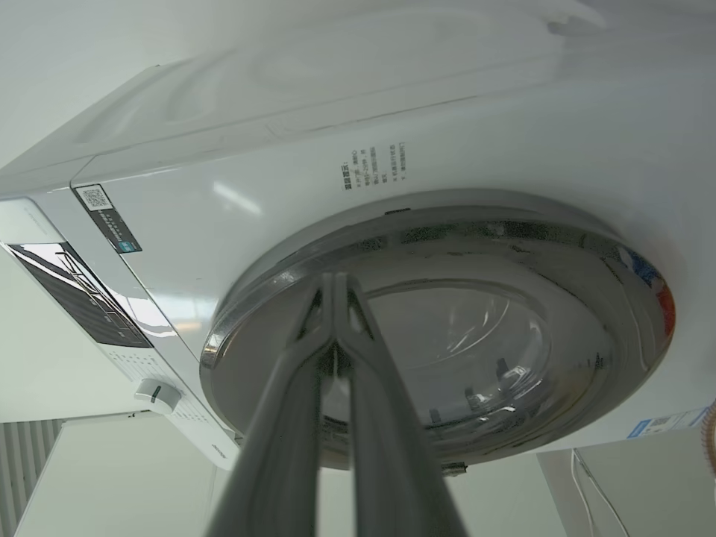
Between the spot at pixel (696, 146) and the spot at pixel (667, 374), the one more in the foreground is the spot at pixel (696, 146).
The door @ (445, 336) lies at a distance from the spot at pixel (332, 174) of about 28.1 cm.
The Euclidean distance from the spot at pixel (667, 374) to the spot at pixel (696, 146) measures 34.7 cm.
